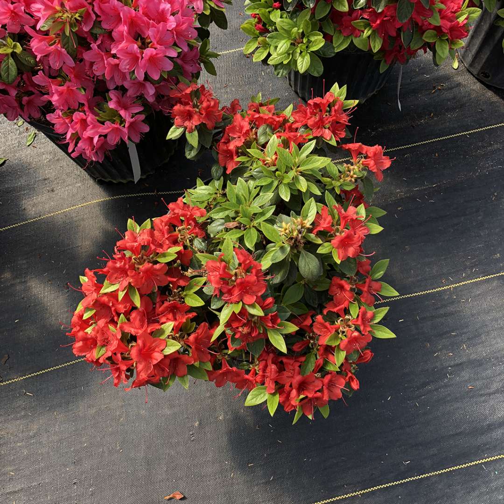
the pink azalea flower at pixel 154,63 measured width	5.7 cm
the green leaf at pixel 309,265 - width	3.4 cm
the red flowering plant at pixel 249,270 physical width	51.0 cm
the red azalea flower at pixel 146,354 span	7.2 cm
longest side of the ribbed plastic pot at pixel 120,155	32.4 cm
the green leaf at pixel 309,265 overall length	5.2 cm
